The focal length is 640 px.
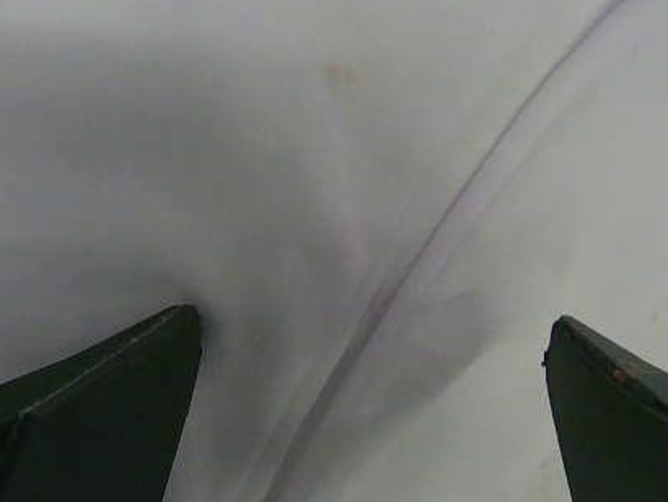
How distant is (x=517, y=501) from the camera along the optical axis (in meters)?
0.21

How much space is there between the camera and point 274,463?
174mm

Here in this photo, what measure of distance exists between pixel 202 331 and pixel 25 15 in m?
0.08

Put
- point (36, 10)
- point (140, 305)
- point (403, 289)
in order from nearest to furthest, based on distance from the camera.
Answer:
1. point (36, 10)
2. point (140, 305)
3. point (403, 289)

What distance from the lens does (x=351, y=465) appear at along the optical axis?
7.22 inches

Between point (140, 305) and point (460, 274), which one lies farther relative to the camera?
point (460, 274)

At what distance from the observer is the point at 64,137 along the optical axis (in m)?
0.13

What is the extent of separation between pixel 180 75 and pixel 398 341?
0.09m

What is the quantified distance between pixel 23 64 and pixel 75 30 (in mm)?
12

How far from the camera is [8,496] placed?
82 millimetres

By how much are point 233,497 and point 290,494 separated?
0.053 ft

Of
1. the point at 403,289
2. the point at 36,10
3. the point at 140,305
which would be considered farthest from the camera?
the point at 403,289

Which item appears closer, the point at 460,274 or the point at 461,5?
the point at 461,5

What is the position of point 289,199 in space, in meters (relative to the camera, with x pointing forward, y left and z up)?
(0.155, 0.010, 0.012)

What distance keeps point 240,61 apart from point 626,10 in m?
0.12

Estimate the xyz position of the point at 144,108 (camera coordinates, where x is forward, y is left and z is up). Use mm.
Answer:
(138, 40, 30)

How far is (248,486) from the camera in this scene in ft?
0.56

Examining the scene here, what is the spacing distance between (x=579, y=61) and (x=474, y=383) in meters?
0.10

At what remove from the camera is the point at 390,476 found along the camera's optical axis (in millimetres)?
190

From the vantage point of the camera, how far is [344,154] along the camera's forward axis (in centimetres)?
15.8

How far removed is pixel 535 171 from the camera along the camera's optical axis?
7.12 inches

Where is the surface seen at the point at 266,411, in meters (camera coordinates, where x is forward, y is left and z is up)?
(0.168, 0.017, -0.042)

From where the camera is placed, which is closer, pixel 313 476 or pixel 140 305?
pixel 140 305
